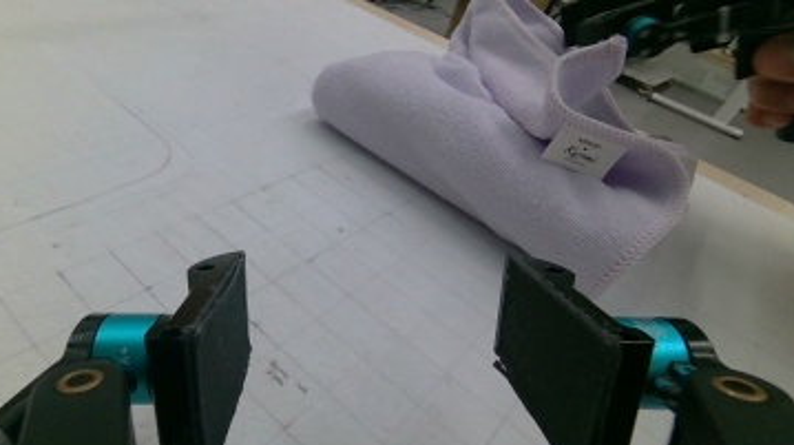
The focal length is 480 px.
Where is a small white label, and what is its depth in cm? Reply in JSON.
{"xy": [587, 153], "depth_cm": 20.3}
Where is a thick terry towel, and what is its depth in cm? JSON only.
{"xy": [458, 116], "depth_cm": 22.7}
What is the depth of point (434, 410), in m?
0.161
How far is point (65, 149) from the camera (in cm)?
22.1
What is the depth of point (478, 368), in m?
0.178
